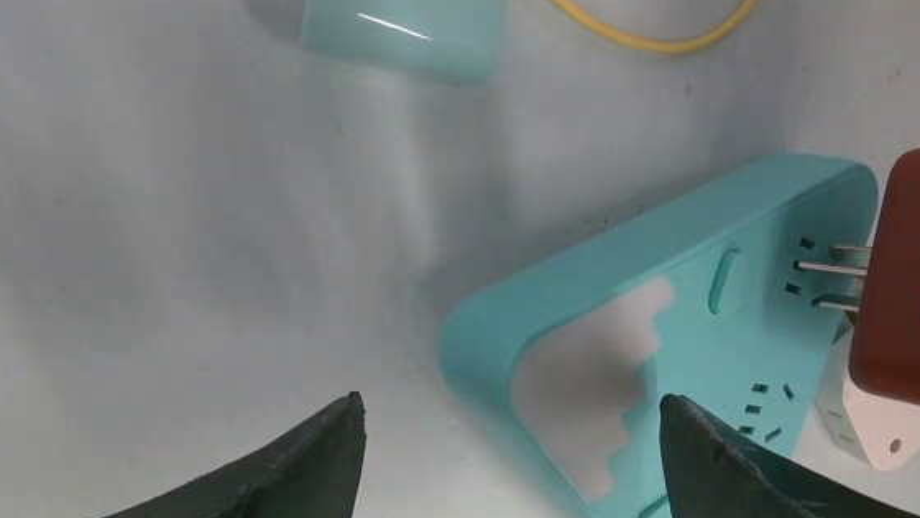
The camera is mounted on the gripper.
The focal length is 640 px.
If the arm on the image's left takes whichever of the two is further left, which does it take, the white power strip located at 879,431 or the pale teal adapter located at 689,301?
the pale teal adapter
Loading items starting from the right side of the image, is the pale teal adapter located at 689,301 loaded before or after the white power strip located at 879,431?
after
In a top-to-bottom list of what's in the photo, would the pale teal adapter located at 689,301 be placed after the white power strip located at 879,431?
no
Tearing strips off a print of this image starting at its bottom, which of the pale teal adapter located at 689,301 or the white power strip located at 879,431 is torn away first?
the white power strip
